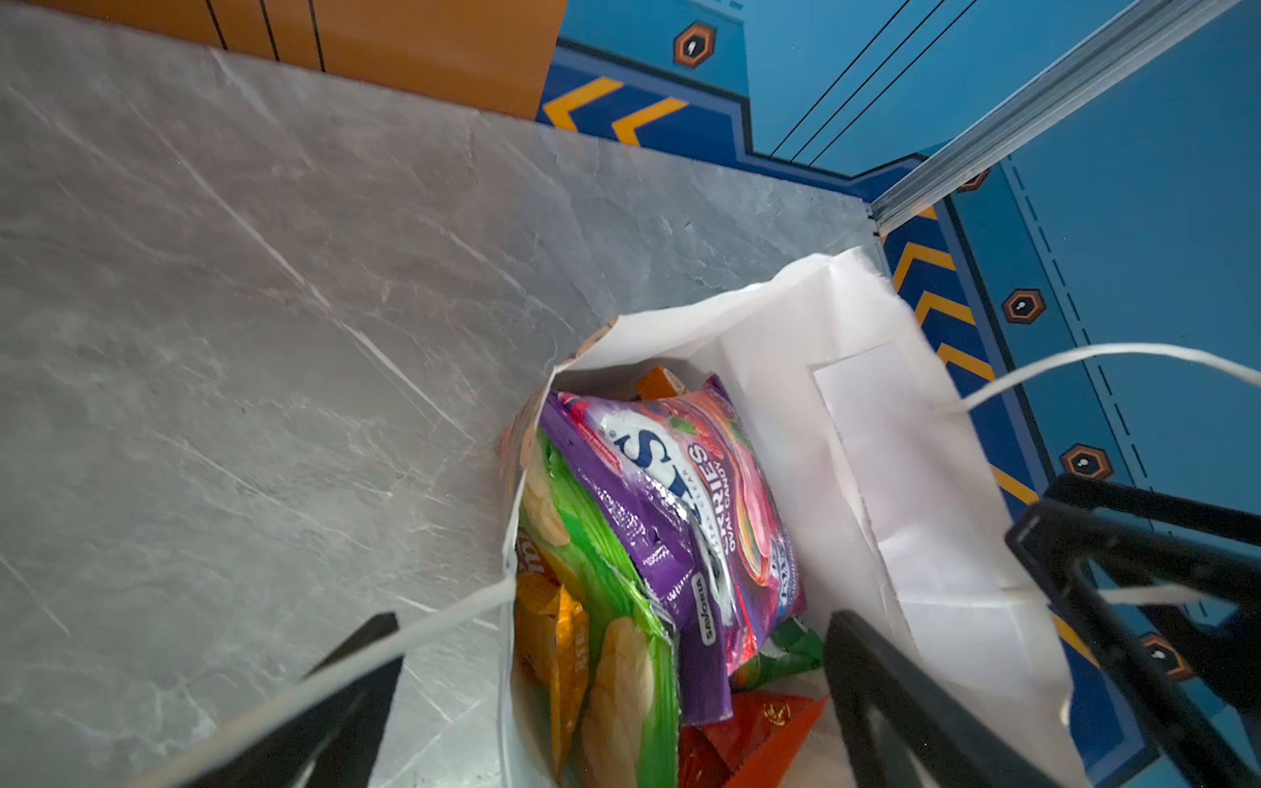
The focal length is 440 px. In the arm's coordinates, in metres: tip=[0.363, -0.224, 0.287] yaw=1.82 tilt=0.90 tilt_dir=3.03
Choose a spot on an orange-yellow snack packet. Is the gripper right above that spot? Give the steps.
Orange-yellow snack packet: pixel (553, 655)
Spot straight below the gripper: (460, 587)
Gap right in the image ≈ 0.022 m
Gap up in the image ≈ -0.019 m
Image right, in the arm's axes = (cos(yaw), sin(yaw)) = (cos(1.82), sin(1.82)) = (-0.247, 0.969)
Image up, in the arm's axes = (-sin(yaw), cos(yaw)) = (-0.969, -0.247)
Move = gap right × image right + gap up × image up = 0.022 × (-0.247, 0.969) + (-0.019) × (-0.969, -0.247) = (0.013, 0.026) m
Target = tip + move = (0.363, -0.224) + (0.013, 0.026) = (0.376, -0.198) m
Length of the move = √(0.013² + 0.026²) = 0.029 m
Lined up (within 0.02 m)? 0.029 ≥ 0.02, so no
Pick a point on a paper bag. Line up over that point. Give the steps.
Paper bag: pixel (838, 384)
Spot straight below the gripper: (460, 587)
Gap right in the image ≈ 0.128 m
Gap up in the image ≈ 0.084 m
Image right, in the arm's axes = (cos(yaw), sin(yaw)) = (cos(1.82), sin(1.82)) = (-0.247, 0.969)
Image up, in the arm's axes = (-sin(yaw), cos(yaw)) = (-0.969, -0.247)
Move = gap right × image right + gap up × image up = 0.128 × (-0.247, 0.969) + 0.084 × (-0.969, -0.247) = (-0.113, 0.103) m
Target = tip + move = (0.363, -0.224) + (-0.113, 0.103) = (0.250, -0.121) m
Length of the move = √((-0.113)² + 0.103²) = 0.153 m
Lined up to begin with (within 0.02 m)? 0.153 ≥ 0.02, so no
